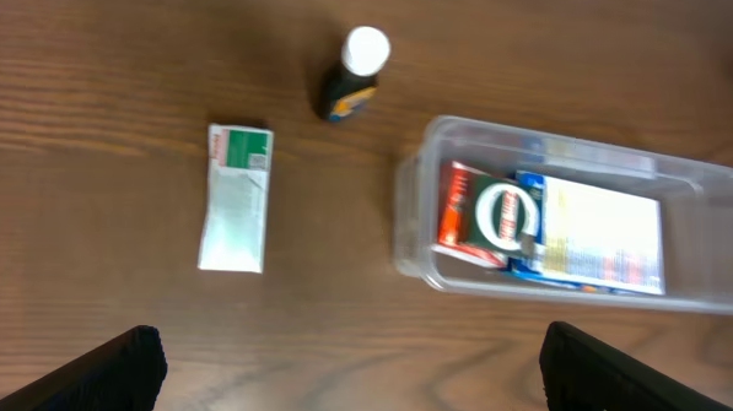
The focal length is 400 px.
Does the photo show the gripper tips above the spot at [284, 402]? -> Yes.
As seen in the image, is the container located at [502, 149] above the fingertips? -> Yes.
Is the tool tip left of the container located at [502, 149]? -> Yes.
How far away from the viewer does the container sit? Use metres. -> 0.355
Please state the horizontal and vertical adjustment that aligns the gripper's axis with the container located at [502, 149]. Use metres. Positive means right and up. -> [0.142, -0.040]
